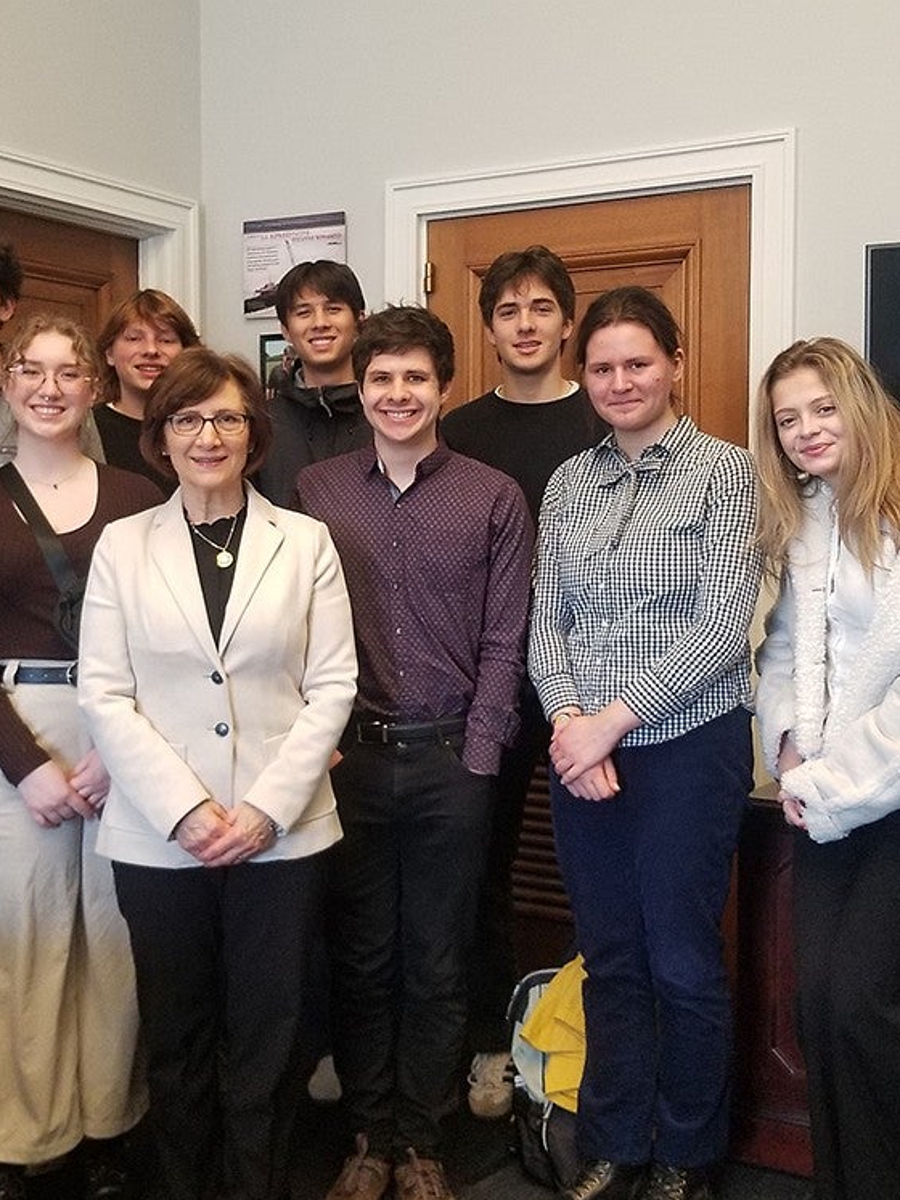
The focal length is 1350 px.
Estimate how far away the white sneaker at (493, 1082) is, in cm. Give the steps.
Opposite edges: (491, 1053), (491, 1121)
Real size parallel to the image plane ≈ 13.5 cm
Size in the image = 1121 − 1053 = 68 px
Distance = focal length × real size / size in the image = 1350 × 13.5 / 68 = 268.0 cm
